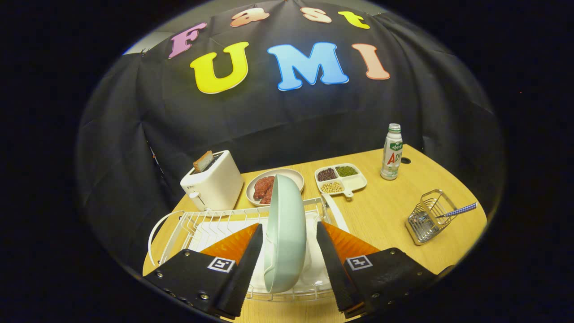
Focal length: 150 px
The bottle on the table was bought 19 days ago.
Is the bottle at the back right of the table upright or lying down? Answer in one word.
Upright
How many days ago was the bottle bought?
The bottle was bought 19 days ago.
For the white toaster at column 215, row 184 and the point at column 187, row 107, whose distance to the camera is larger? Format: JSON
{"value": "point at column 187, row 107"}
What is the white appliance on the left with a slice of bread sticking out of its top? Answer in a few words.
A toaster
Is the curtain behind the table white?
No, the curtain behind the table is black.
